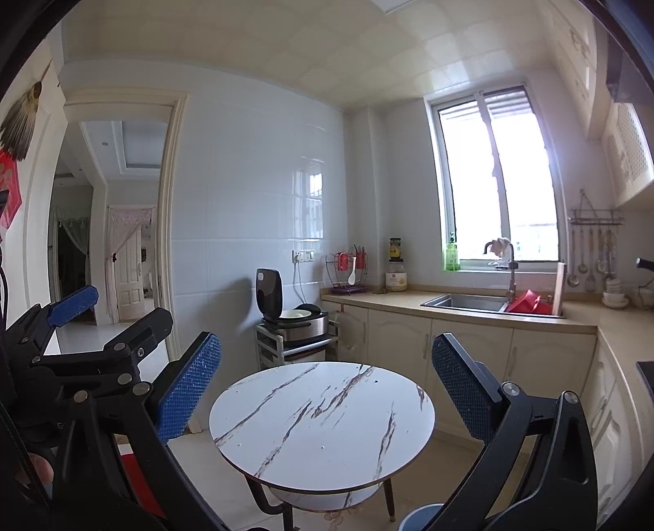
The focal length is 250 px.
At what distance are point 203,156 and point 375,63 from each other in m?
1.280

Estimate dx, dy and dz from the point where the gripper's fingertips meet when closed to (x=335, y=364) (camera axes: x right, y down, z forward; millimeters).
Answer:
(38, 311, 679)

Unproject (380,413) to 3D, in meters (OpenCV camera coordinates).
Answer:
(0.134, 0.359, 0.508)

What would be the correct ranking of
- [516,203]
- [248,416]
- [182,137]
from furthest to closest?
[516,203] > [182,137] > [248,416]

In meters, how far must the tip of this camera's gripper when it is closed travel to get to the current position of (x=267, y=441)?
0.455

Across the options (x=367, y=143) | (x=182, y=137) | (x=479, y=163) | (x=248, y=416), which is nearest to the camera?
(x=248, y=416)

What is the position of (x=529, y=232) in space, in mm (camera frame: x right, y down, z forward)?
(1336, -195, 1224)

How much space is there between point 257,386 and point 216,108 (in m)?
1.535

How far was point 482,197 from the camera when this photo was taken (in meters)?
1.471

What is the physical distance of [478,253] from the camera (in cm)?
150.7

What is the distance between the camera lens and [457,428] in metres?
0.986

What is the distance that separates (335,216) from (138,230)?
2983 mm

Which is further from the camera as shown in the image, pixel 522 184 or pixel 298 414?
pixel 522 184

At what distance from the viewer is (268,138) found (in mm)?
1511

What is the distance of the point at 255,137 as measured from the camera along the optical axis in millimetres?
1447

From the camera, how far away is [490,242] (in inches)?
46.27

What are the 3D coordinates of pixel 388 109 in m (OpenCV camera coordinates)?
(0.567, -1.353, 1.879)

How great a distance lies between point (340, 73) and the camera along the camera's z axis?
1.429m

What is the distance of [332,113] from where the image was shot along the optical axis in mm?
1890

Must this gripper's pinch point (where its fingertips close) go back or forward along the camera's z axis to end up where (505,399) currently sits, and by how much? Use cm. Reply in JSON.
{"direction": "back", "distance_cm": 6.5}

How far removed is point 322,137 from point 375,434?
1931 millimetres

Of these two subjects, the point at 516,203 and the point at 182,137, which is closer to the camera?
the point at 182,137

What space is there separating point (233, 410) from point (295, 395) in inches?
6.90

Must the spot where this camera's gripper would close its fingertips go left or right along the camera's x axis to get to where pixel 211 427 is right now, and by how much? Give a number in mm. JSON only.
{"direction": "left", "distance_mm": 260}

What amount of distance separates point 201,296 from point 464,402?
1365 mm

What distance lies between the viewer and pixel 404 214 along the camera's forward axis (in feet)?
6.003
